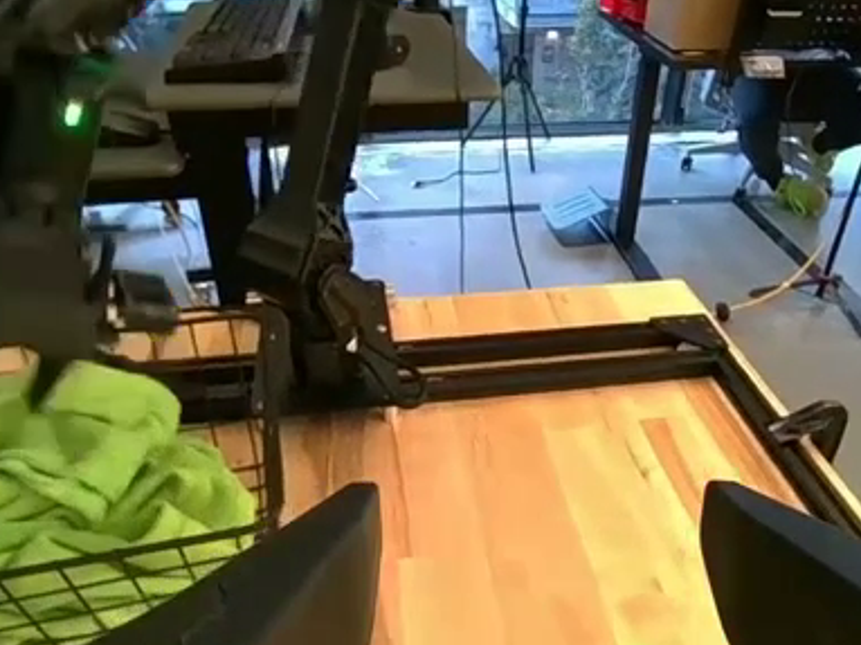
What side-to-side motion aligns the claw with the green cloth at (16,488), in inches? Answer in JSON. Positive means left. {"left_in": 11.2}
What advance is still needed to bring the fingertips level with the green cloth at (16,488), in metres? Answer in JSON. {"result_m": 0.277}
